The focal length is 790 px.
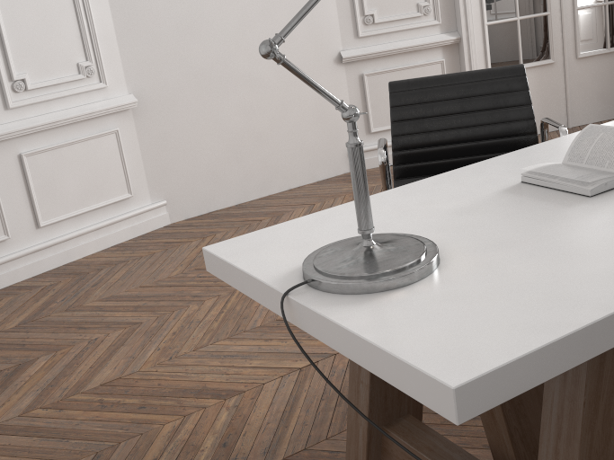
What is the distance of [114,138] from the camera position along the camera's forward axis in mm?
4536

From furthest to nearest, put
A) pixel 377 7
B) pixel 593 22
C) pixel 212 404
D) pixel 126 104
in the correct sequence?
pixel 593 22, pixel 377 7, pixel 126 104, pixel 212 404

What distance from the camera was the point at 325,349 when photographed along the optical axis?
293cm

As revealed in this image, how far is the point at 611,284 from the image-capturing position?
1318 mm

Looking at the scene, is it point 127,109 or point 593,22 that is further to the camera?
point 593,22

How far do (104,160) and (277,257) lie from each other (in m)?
3.04

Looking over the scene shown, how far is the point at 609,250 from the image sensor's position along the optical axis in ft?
4.79

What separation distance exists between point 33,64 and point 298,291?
3175 millimetres

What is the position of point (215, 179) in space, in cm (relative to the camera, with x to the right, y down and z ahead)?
(-57, -32, 495)

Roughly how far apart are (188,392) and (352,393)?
37.1 inches

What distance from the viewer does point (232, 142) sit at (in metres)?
4.96

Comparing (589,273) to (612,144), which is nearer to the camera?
(589,273)

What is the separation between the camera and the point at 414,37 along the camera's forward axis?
5.31 metres

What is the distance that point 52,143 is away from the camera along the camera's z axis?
4290 millimetres

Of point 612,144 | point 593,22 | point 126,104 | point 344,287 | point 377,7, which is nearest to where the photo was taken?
point 344,287

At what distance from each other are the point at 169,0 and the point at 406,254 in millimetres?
3516

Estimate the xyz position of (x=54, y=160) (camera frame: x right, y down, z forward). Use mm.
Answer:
(-1360, -377, 4301)

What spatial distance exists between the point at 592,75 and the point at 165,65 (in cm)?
306

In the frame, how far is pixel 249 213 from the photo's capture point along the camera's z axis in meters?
4.83

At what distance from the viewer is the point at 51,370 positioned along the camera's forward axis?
3121 millimetres

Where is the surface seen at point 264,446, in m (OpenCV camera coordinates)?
(-0.13, 0.64, 2.39)

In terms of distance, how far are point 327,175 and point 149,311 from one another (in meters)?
2.11

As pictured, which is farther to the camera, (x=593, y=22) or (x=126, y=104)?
(x=593, y=22)
